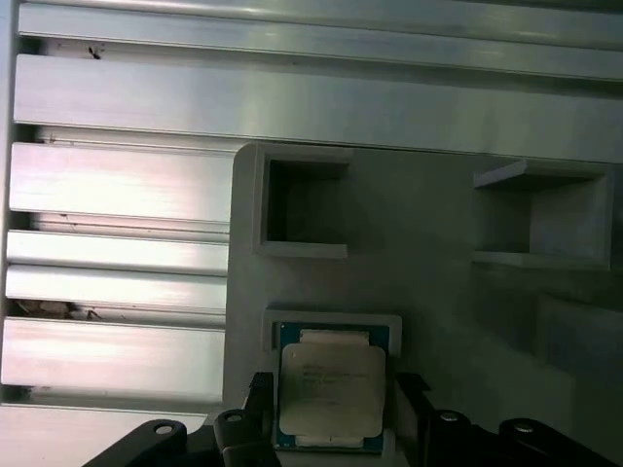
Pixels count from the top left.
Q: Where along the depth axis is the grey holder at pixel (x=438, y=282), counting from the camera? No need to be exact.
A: about 0.17 m
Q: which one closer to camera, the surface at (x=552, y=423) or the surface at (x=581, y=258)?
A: the surface at (x=581, y=258)
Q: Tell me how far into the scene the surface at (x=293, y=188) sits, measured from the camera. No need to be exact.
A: about 0.17 m
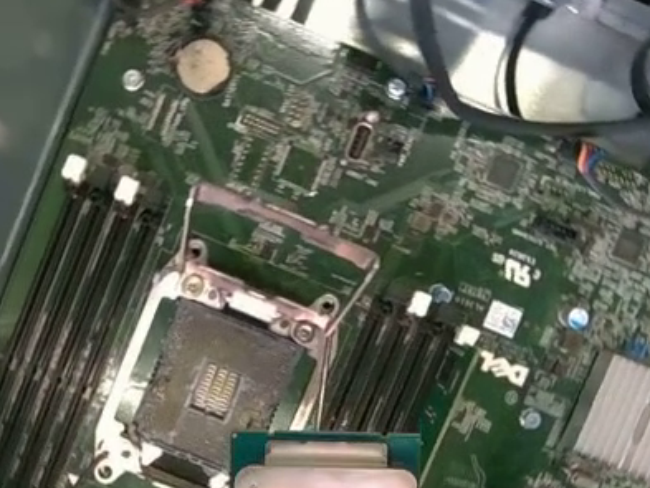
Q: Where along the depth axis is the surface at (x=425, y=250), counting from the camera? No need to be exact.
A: about 0.26 m
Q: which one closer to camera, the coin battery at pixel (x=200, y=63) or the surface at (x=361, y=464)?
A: the surface at (x=361, y=464)
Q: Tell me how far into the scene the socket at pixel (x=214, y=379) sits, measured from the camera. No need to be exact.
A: about 0.25 m
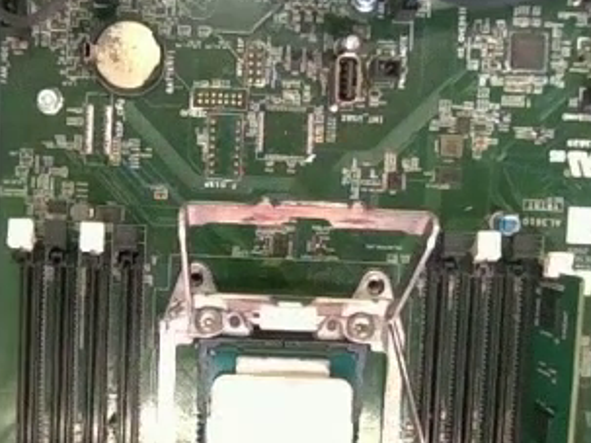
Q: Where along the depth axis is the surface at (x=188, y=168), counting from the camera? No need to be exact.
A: about 0.24 m
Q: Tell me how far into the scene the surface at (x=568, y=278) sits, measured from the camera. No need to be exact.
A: about 0.22 m
